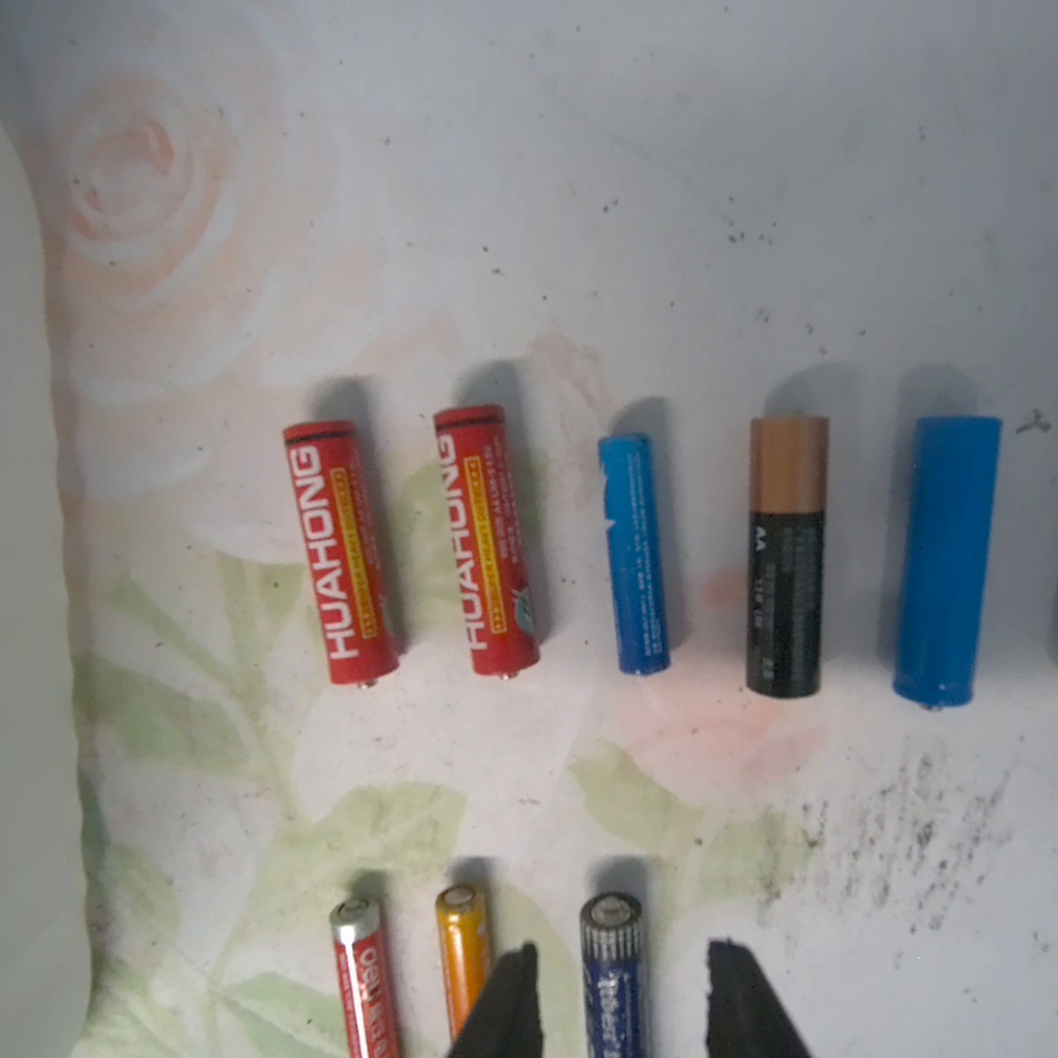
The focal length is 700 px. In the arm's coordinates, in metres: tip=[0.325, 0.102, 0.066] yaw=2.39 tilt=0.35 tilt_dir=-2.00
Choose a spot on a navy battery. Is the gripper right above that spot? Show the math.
Navy battery: pixel (613, 921)
Where the gripper would land: (632, 790)
Offset right in the image ≈ -0.002 m
Offset up in the image ≈ -0.024 m
Image right, in the arm's axes = (cos(yaw), sin(yaw)) = (cos(2.39), sin(2.39)) = (-0.731, 0.683)
Image up, in the arm's axes = (-sin(yaw), cos(yaw)) = (-0.683, -0.731)
Move = offset right × image right + offset up × image up = -0.002 × (-0.731, 0.683) + (-0.024) × (-0.683, -0.731) = (0.018, 0.016) m
Target = tip + move = (0.325, 0.102) + (0.018, 0.016) = (0.343, 0.118) m
Length of the move = √(0.018² + 0.016²) = 0.024 m
Lined up (within 0.02 m)? 0.024 ≥ 0.02, so no
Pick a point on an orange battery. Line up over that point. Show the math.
Orange battery: pixel (461, 903)
Where the gripper would land: (632, 790)
Offset right in the image ≈ -0.035 m
Offset up in the image ≈ -0.023 m
Image right, in the arm's axes = (cos(yaw), sin(yaw)) = (cos(2.39), sin(2.39)) = (-0.731, 0.683)
Image up, in the arm's axes = (-sin(yaw), cos(yaw)) = (-0.683, -0.731)
Move = offset right × image right + offset up × image up = -0.035 × (-0.731, 0.683) + (-0.023) × (-0.683, -0.731) = (0.041, -0.007) m
Target = tip + move = (0.325, 0.102) + (0.041, -0.007) = (0.366, 0.095) m
Length of the move = √(0.041² + (-0.007)²) = 0.042 m
Lined up already (within 0.02 m)? 0.042 ≥ 0.02, so no
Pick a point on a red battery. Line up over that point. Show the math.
Red battery: pixel (482, 513)
Where the gripper would land: (632, 790)
Offset right in the image ≈ -0.027 m
Offset up in the image ≈ 0.055 m
Image right, in the arm's axes = (cos(yaw), sin(yaw)) = (cos(2.39), sin(2.39)) = (-0.731, 0.683)
Image up, in the arm's axes = (-sin(yaw), cos(yaw)) = (-0.683, -0.731)
Move = offset right × image right + offset up × image up = -0.027 × (-0.731, 0.683) + 0.055 × (-0.683, -0.731) = (-0.018, -0.059) m
Target = tip + move = (0.325, 0.102) + (-0.018, -0.059) = (0.307, 0.043) m
Length of the move = √((-0.018)² + (-0.059)²) = 0.062 m
Lined up already (within 0.02 m)? 0.062 ≥ 0.02, so no
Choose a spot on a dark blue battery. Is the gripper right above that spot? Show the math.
Dark blue battery: pixel (953, 440)
Where the gripper would land: (632, 790)
Offset right in the image ≈ 0.057 m
Offset up in the image ≈ 0.068 m
Image right, in the arm's axes = (cos(yaw), sin(yaw)) = (cos(2.39), sin(2.39)) = (-0.731, 0.683)
Image up, in the arm's axes = (-sin(yaw), cos(yaw)) = (-0.683, -0.731)
Move = offset right × image right + offset up × image up = 0.057 × (-0.731, 0.683) + 0.068 × (-0.683, -0.731) = (-0.088, -0.011) m
Target = tip + move = (0.325, 0.102) + (-0.088, -0.011) = (0.237, 0.091) m
Length of the move = √((-0.088)² + (-0.011)²) = 0.089 m
Lined up (within 0.02 m)? 0.089 ≥ 0.02, so no
